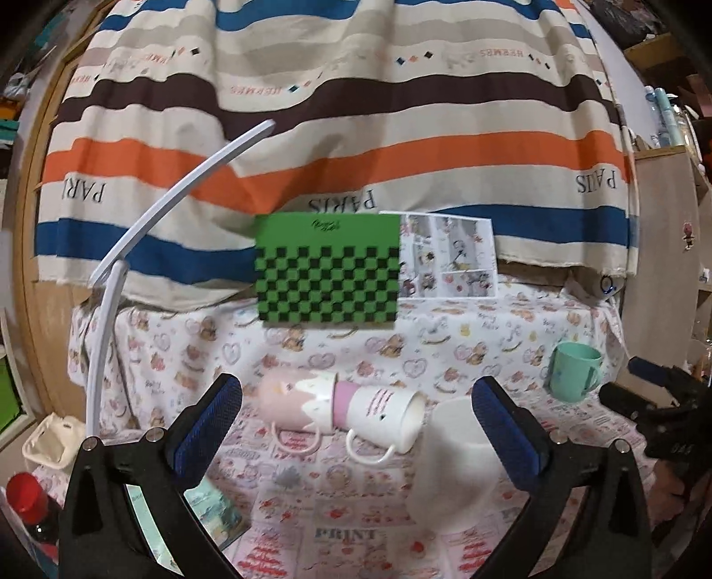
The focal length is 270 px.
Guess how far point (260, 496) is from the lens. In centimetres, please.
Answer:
20.8 centimeters.
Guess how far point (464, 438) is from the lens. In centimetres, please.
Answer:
16.1 centimeters.
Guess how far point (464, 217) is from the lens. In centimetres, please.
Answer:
48.0 centimeters.
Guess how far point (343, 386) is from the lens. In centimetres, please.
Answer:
33.0 centimeters.
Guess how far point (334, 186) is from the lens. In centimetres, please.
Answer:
40.9 centimeters.
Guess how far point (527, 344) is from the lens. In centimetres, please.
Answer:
37.5 centimeters.
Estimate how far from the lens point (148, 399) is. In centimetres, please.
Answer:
33.6 centimeters.
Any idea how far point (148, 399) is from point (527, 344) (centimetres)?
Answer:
63.2 centimeters.
